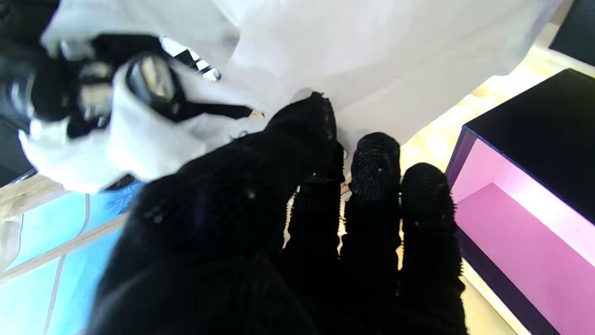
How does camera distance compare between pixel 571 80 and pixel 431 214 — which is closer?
pixel 431 214

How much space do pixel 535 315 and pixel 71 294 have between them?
81.3cm

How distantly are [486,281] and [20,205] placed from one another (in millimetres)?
1356

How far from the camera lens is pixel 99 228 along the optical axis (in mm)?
713

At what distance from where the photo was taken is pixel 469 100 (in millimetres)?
224

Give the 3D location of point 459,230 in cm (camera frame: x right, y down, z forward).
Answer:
(14.6, 5.2, 22.5)

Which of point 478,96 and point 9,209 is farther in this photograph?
point 9,209

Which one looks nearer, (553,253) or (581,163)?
(581,163)

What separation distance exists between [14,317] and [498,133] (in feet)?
3.12

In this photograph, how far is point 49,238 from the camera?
0.74 m

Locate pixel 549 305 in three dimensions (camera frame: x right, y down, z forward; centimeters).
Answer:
(18.7, 9.8, 18.2)

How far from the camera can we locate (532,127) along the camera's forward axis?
130 millimetres

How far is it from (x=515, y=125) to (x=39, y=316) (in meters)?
0.88

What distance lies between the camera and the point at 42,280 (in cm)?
63.1

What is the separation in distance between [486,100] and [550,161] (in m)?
0.11

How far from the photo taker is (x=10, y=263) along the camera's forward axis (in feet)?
2.33

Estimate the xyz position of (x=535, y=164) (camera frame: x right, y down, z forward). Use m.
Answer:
(0.114, -0.004, 0.119)

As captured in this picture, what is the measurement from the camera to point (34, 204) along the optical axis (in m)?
0.89

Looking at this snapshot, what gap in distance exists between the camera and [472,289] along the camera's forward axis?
39.2 cm

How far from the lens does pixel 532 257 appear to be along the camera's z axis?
0.665ft

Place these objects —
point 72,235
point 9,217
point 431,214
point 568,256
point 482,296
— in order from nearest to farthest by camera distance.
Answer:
point 431,214
point 568,256
point 482,296
point 72,235
point 9,217

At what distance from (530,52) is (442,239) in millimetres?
149

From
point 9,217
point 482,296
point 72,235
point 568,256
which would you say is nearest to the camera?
point 568,256
